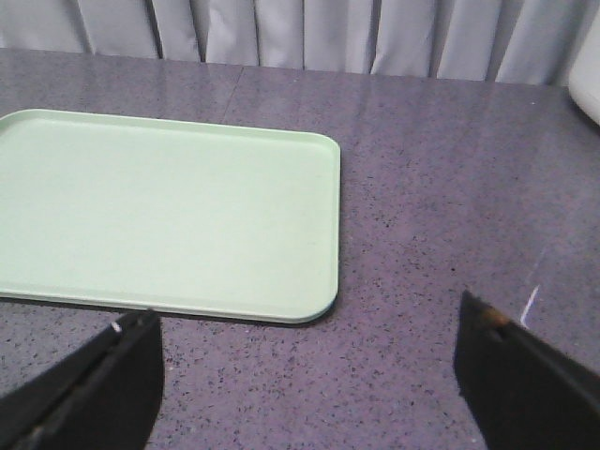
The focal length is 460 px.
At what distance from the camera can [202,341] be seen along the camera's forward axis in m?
0.314

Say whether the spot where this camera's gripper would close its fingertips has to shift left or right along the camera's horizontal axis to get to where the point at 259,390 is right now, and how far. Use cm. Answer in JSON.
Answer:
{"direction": "left", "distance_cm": 2.6}

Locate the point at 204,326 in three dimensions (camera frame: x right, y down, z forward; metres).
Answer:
(-0.064, 0.079, 0.323)

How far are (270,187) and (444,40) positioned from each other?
1.266ft

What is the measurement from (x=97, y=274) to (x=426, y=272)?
25.6 cm

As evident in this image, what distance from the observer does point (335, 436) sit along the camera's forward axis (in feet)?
0.879

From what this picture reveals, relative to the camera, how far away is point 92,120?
52.9 cm

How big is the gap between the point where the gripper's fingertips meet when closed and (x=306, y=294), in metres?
0.231

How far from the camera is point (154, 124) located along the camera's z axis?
0.527m

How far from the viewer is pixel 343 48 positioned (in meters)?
0.679

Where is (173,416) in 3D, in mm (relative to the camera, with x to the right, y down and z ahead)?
(-72, 119, 273)

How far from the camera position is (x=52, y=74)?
64.2 cm

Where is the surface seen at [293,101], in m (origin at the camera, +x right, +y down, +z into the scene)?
(-0.004, -0.148, 0.609)

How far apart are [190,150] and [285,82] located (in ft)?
0.731

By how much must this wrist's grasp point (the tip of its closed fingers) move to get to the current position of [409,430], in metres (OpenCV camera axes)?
(0.063, 0.095, 0.156)

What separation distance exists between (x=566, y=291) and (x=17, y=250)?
432 mm

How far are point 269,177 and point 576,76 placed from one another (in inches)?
16.83

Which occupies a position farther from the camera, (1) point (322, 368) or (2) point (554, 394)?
(1) point (322, 368)

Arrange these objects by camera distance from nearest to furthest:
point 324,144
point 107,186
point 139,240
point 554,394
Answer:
point 554,394 < point 139,240 < point 107,186 < point 324,144

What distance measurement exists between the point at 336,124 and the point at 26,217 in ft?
1.129

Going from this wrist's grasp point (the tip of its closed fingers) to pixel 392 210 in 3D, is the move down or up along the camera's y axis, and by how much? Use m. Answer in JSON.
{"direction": "up", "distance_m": 0.035}

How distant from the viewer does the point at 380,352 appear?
0.313 m

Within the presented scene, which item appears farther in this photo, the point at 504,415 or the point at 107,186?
the point at 107,186

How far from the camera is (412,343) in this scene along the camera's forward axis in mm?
319

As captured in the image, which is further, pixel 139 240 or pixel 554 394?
pixel 139 240

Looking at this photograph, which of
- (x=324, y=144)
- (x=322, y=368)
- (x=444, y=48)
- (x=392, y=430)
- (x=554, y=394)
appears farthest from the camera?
(x=444, y=48)

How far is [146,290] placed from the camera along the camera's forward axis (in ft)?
1.128
